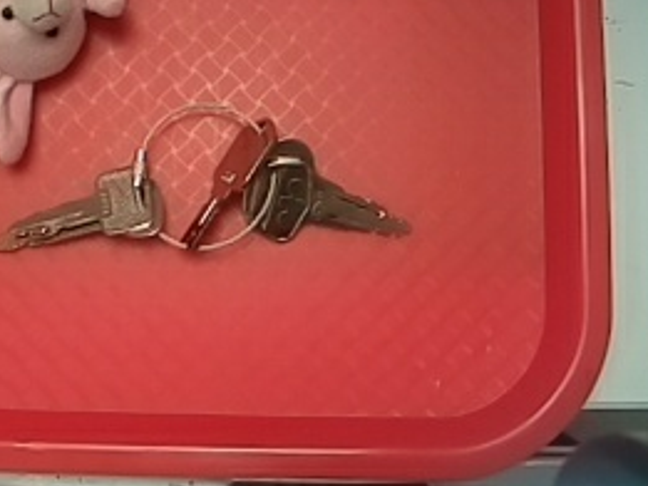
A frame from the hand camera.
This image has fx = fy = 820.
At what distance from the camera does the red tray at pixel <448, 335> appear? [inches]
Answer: Around 13.0 in
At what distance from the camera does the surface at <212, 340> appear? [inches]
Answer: Around 12.5 in
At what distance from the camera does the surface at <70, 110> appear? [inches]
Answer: Around 12.4 in
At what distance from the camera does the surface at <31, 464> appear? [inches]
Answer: Around 11.5 in
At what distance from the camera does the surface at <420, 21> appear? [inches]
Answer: Around 13.3 in
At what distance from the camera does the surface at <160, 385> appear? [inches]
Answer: Around 12.3 in
